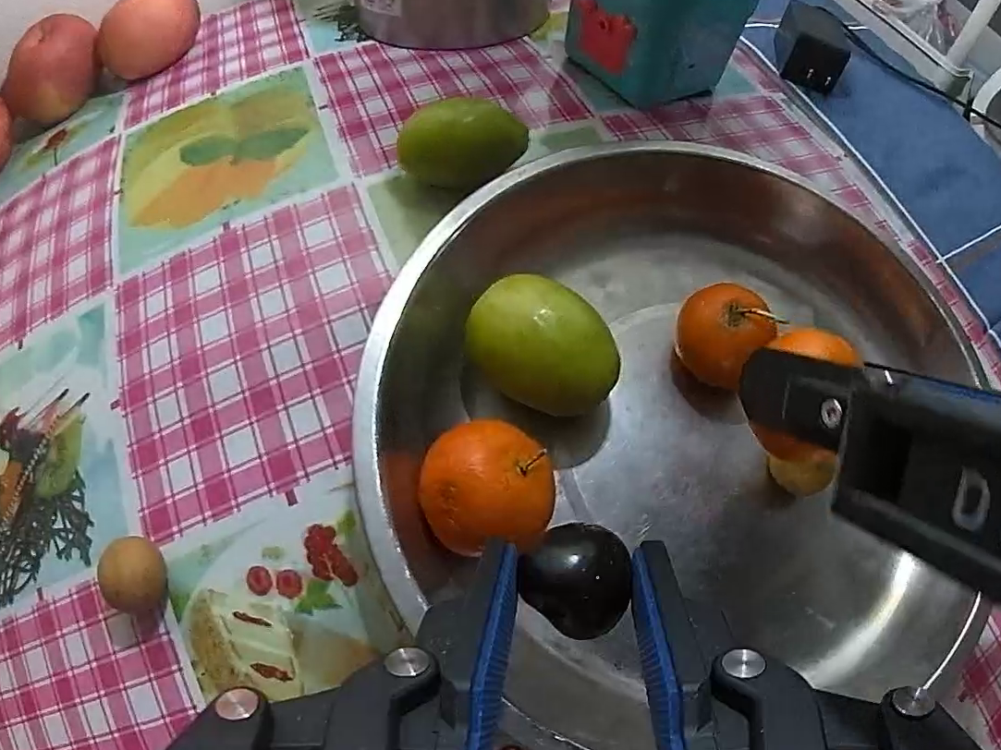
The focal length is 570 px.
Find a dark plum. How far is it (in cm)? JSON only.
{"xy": [577, 581], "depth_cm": 11.1}
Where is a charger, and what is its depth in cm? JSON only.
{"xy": [813, 54], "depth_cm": 28.6}
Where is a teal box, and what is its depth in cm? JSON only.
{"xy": [663, 18], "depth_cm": 21.6}
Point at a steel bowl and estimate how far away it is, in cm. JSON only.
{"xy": [908, 272], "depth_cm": 20.8}
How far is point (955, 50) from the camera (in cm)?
36.7
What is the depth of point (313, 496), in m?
0.174
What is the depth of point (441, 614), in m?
0.092
